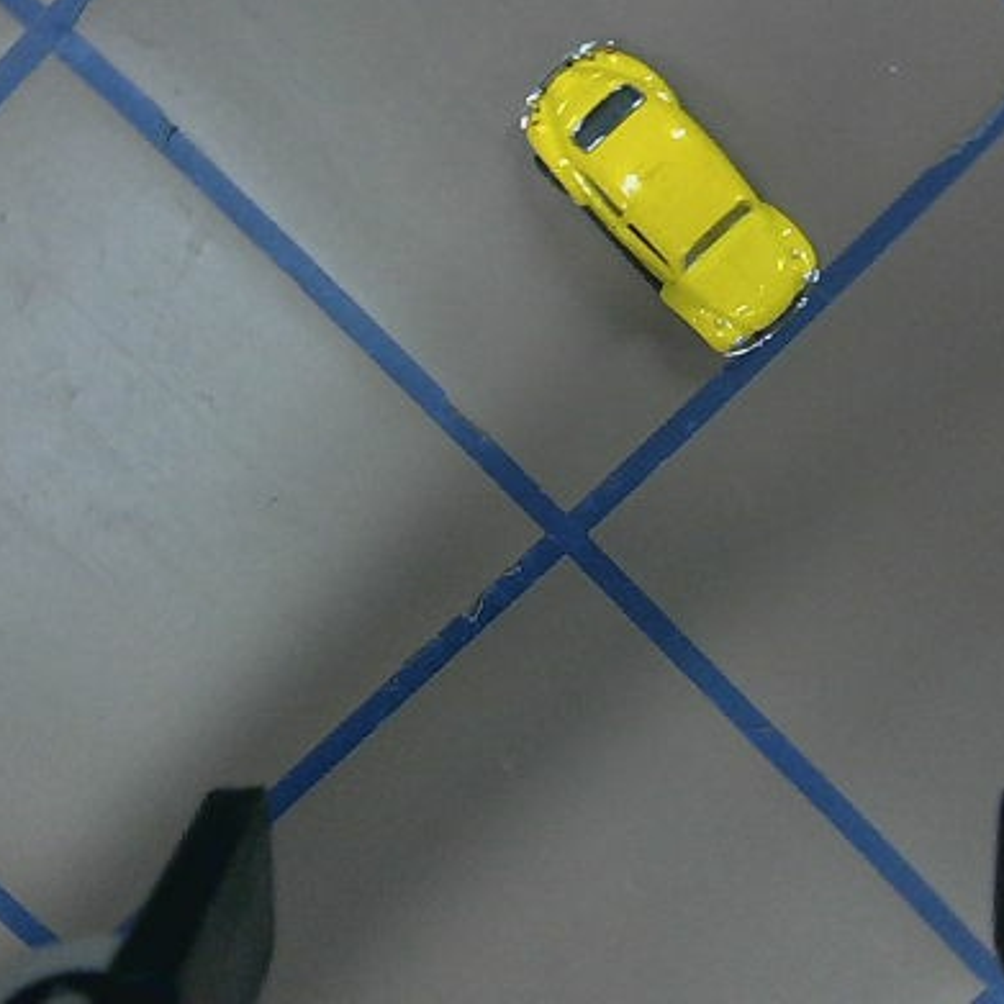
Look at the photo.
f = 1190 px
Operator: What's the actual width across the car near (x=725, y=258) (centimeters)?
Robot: I'd say 4.2 cm.
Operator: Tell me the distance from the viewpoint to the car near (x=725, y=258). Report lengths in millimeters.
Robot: That's 363 mm.
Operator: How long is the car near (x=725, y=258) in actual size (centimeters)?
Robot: Roughly 10.7 cm.
